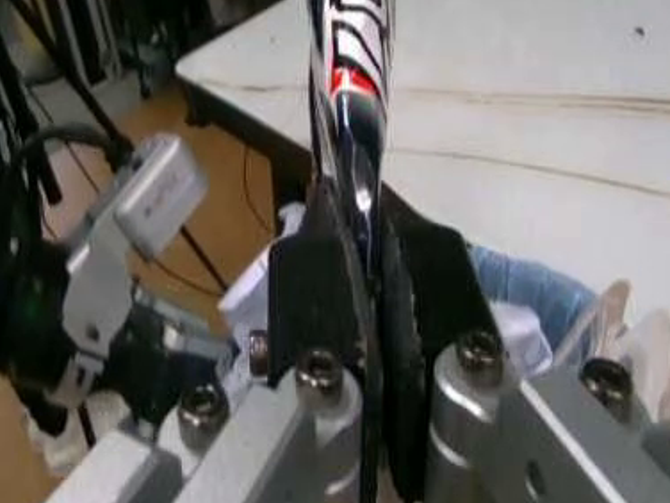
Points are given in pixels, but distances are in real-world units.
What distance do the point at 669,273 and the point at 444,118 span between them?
0.646ft

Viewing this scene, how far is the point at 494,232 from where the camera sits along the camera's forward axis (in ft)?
1.16

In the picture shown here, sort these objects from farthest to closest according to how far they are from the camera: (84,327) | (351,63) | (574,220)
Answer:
(574,220)
(84,327)
(351,63)

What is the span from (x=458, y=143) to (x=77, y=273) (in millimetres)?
288

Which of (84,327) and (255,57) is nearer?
(84,327)

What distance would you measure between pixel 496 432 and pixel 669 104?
38.7cm

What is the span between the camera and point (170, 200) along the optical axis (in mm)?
252

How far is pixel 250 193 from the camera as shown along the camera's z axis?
6.598 ft

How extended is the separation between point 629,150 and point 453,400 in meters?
0.34

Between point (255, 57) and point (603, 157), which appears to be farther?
point (255, 57)

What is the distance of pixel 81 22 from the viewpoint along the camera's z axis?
2.74 m

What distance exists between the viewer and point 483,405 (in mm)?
87

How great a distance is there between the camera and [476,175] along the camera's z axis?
1.309ft

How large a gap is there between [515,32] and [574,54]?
6.8 centimetres

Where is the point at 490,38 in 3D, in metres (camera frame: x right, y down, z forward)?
(0.144, -0.149, 0.538)

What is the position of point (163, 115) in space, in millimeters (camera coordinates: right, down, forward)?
(-766, -456, 2490)

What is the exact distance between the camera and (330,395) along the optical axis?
87 mm

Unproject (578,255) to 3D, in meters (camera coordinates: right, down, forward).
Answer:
(0.133, 0.001, 0.327)

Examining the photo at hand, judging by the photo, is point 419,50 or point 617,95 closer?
point 617,95

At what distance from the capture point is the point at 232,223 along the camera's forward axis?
1.93 metres

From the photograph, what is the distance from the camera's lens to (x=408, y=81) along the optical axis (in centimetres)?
51.7

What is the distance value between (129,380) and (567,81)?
36.9cm

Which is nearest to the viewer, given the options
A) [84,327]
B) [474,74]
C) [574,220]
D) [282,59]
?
[84,327]
